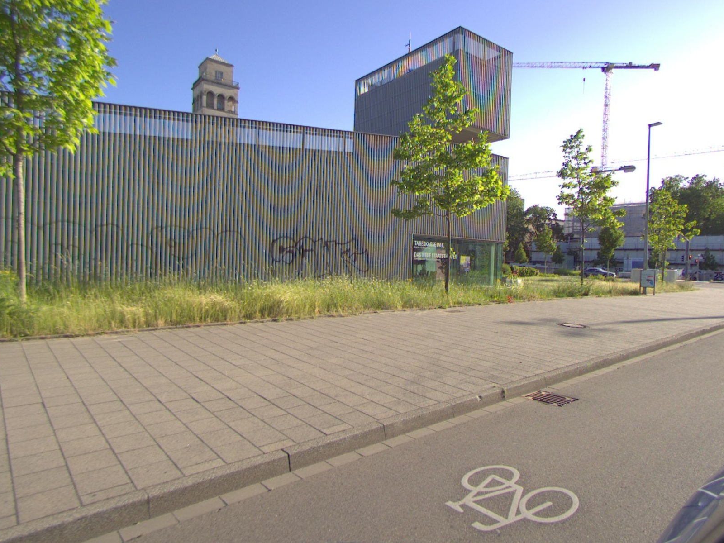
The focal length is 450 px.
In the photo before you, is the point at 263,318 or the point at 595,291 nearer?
the point at 263,318

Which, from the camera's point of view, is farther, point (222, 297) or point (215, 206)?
point (215, 206)

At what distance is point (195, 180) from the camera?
15.8 metres

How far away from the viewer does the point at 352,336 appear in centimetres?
789

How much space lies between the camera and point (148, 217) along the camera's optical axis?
15.0 meters

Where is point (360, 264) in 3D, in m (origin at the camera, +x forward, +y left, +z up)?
(20.42, 0.09, 0.32)

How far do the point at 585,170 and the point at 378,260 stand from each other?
11336mm

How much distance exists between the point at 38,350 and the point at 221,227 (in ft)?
35.8

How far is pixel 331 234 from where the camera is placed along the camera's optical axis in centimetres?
1942

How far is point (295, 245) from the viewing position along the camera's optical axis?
60.3ft

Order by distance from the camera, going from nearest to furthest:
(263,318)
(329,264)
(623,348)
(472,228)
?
1. (623,348)
2. (263,318)
3. (329,264)
4. (472,228)

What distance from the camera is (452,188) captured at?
16.0m

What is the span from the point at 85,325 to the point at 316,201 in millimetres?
12456

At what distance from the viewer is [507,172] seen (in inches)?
1043

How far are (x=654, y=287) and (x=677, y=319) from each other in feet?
51.2

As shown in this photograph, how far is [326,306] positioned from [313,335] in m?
3.17

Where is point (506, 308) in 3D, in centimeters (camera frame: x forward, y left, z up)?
(1312, -416, -103)

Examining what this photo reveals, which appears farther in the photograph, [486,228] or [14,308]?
[486,228]

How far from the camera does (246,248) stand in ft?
56.1

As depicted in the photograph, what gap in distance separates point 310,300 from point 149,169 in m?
8.48

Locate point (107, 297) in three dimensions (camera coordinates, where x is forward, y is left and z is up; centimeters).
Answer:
(911, 524, -52)

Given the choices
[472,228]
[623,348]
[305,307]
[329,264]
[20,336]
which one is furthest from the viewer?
[472,228]

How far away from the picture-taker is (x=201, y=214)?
631 inches
